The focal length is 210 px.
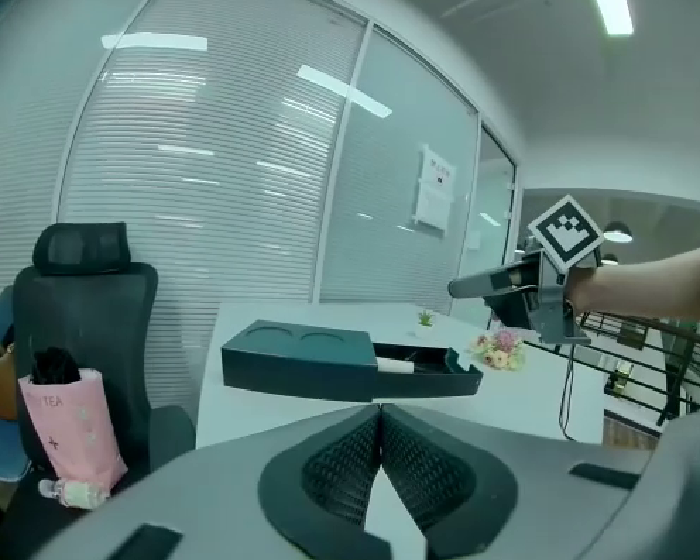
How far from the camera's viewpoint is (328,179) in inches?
37.40

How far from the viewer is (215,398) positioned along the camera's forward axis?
0.27 meters

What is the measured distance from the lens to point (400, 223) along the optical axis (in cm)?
119.8

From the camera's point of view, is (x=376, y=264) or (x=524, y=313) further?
(x=376, y=264)

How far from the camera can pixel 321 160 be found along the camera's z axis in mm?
926

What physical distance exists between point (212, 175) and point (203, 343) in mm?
655

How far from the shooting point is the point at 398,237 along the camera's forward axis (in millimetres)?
1208

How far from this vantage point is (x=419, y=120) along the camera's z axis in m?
1.16

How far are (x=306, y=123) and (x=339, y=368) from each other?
1025 mm

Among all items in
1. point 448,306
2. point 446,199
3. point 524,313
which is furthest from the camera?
point 448,306

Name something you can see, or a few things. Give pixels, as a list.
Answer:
- pink bag (51, 416)

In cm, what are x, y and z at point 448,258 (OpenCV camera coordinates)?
(72.1, -16.8, 147.8)

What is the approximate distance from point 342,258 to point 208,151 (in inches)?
28.85

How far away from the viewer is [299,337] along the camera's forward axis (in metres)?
0.38

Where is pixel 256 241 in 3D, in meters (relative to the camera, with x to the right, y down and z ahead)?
(-0.382, -0.158, 0.850)

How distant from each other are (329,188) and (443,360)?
84.6 cm

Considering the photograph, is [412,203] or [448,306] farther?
[448,306]

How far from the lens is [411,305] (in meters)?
1.22
